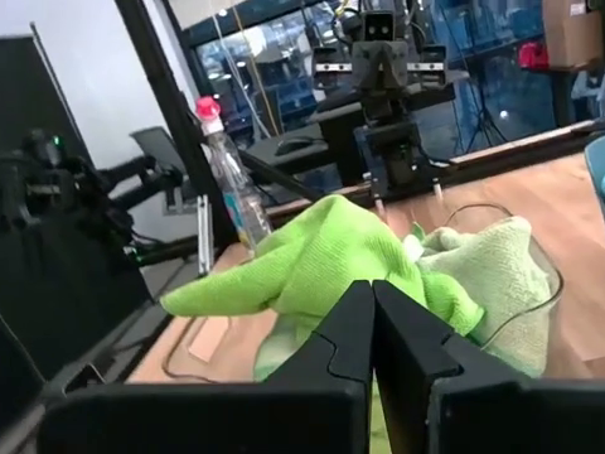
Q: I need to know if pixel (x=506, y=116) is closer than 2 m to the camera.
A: No
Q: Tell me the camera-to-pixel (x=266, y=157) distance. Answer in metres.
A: 1.35
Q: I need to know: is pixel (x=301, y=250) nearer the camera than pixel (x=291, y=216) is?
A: Yes
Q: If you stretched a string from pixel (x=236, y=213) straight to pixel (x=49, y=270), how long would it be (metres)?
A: 2.17
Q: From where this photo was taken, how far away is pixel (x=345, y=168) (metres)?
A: 1.21
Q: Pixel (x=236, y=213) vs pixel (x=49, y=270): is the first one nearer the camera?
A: Yes
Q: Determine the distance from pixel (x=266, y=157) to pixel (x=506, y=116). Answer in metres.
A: 2.76
